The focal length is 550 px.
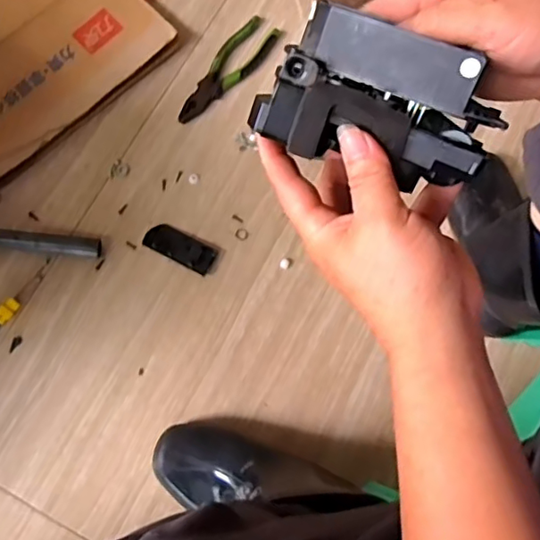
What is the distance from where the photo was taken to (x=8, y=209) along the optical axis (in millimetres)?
728

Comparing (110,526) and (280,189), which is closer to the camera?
(280,189)

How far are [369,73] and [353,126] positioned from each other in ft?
0.098

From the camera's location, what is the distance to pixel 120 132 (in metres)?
0.763

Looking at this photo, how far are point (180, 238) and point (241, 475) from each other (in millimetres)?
302

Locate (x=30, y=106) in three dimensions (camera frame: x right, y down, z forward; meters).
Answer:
(-0.337, -0.230, 0.752)

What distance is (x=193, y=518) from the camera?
12.44 inches

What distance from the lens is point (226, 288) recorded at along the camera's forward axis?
0.721 meters

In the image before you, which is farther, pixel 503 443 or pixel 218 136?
pixel 218 136

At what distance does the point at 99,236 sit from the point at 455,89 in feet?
1.825

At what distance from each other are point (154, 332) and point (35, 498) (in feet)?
0.794

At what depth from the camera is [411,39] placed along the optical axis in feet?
0.935

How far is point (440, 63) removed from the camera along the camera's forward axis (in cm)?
28.4

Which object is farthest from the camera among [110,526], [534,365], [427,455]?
[534,365]

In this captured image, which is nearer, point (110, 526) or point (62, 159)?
point (110, 526)

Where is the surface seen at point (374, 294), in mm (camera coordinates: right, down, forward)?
(51, 12, 277)

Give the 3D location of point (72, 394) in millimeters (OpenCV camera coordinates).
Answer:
(-250, 157, 692)

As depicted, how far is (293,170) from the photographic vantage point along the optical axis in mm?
322

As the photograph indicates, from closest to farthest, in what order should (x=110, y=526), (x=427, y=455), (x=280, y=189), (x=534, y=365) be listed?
(x=427, y=455) < (x=280, y=189) < (x=110, y=526) < (x=534, y=365)

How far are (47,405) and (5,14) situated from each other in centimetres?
56.4

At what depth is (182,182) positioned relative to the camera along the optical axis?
75.9cm

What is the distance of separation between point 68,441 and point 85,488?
0.060 metres

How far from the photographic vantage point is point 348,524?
1.113 ft
